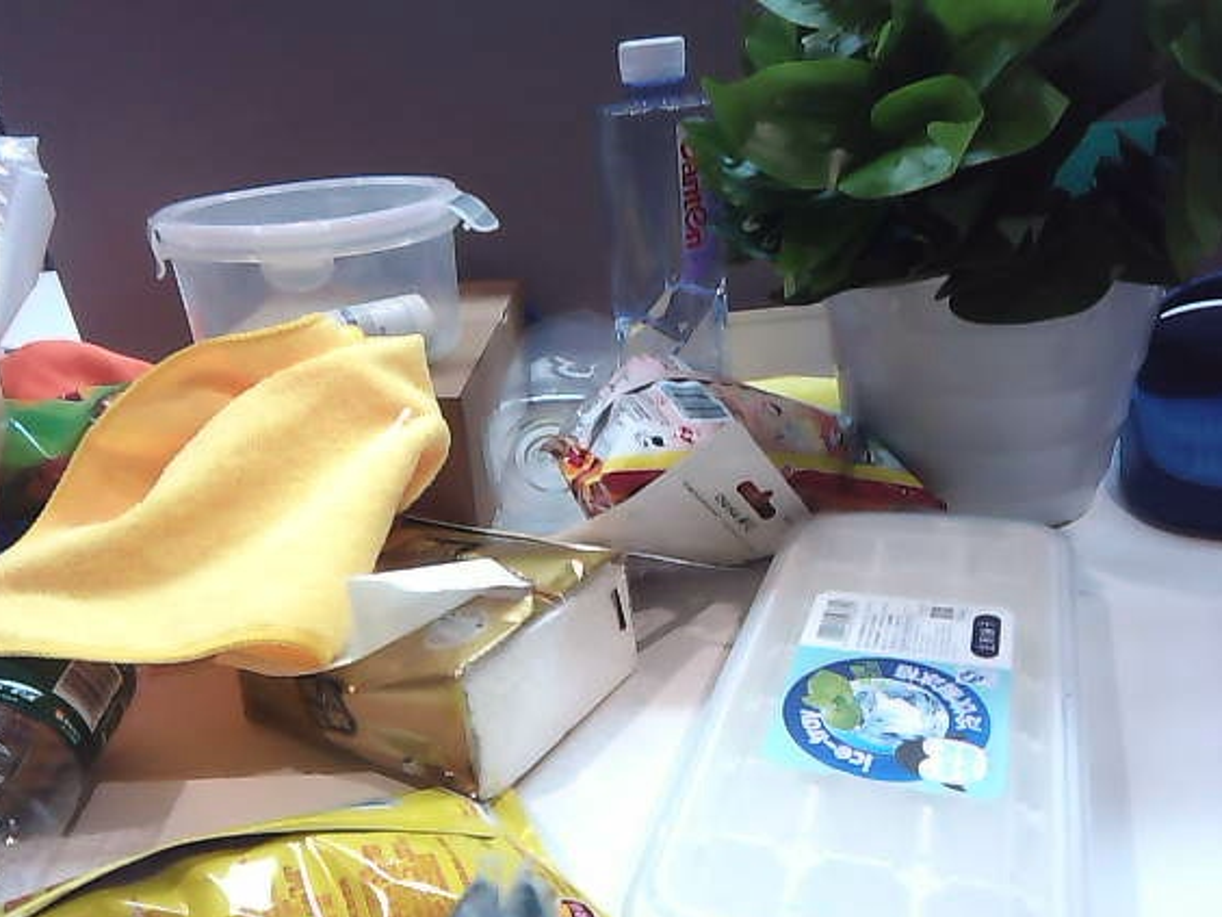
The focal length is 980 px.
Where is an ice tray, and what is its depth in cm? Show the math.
Location: (848, 876)
Opposite edges: (677, 779), (1080, 775)
Apparent span = sqrt((1080 - 677)**2 + (779 - 775)**2) = 403 px
Physical span ~ 11.7 cm
Depth = focal length * physical span / apparent span = 980 * 11.7 / 403 = 28.5 cm
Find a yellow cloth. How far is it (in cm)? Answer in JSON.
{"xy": [213, 514], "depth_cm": 39.3}
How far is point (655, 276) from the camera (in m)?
0.51
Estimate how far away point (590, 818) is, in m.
0.34
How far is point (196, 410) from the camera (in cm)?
43.2
